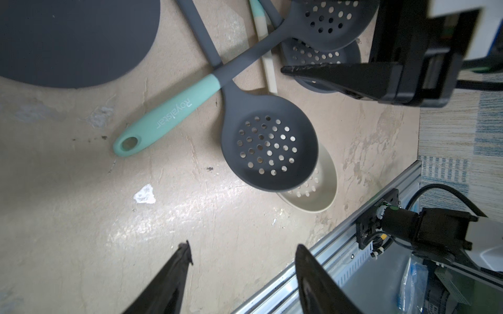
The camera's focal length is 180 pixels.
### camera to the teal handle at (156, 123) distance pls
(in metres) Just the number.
0.143

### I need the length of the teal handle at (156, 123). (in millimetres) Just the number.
102

